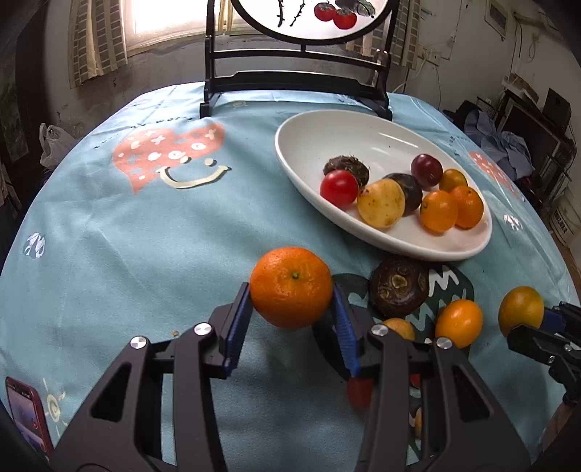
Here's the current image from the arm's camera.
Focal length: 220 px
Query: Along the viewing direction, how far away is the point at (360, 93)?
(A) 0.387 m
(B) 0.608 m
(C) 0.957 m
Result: A
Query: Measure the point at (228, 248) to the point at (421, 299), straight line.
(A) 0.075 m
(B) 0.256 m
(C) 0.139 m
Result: C
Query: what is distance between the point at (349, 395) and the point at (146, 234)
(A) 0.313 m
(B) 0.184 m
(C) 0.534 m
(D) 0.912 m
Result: B
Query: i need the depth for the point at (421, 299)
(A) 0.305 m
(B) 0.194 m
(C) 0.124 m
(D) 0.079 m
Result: C
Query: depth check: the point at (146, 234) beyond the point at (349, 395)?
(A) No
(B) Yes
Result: B
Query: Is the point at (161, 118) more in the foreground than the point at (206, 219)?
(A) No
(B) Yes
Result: A
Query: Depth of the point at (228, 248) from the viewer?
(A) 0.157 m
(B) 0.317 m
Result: A
